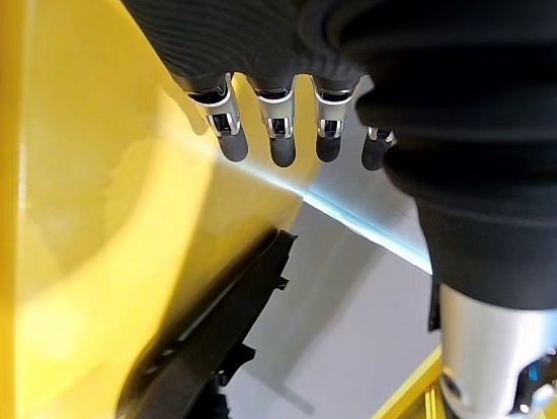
Work out how far the spot at <35, 87> is from the spot at <499, 348>. In m, please. Digits only.
0.135
What depth does the camera see the spot at <19, 181> at, in m? Digits only.
0.107
Can you see whether the spot at <378, 125> or the spot at <80, 292> is farther from the camera?
spot at <80, 292>
Figure out whether the spot at <54, 417> or the spot at <436, 261> is nearer the camera.
spot at <436, 261>
